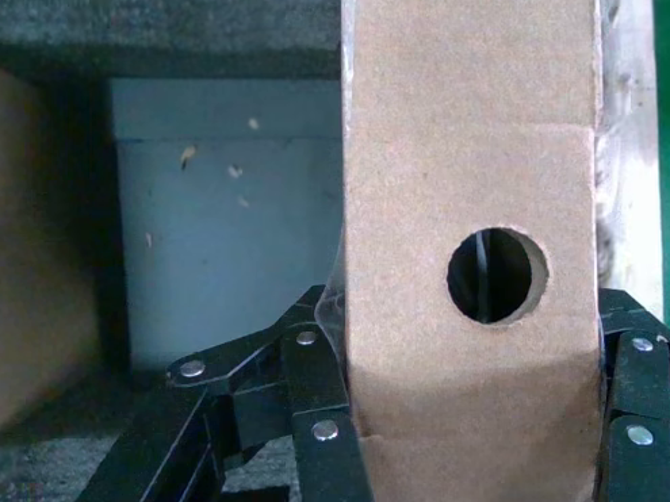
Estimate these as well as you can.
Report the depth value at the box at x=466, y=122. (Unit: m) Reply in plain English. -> Looks like 0.114 m.
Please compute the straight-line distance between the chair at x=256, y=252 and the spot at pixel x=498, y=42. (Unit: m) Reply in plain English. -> I can't answer that: there isn't a chair in the photo.
